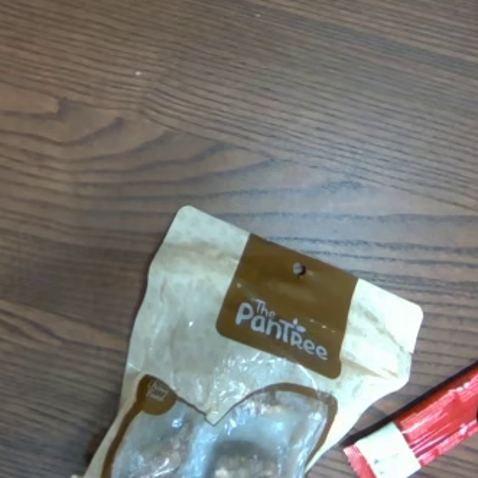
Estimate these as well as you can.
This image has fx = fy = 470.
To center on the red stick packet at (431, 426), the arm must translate right.
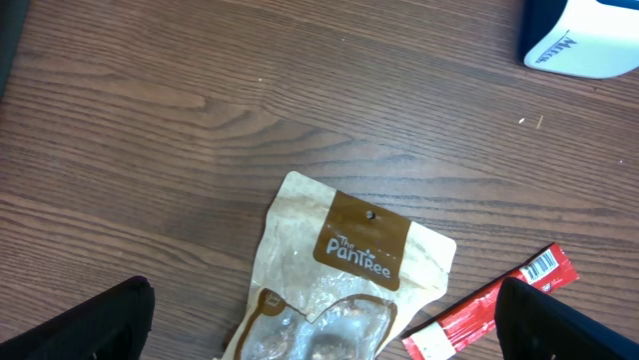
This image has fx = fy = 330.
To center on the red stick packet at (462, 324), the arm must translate right.
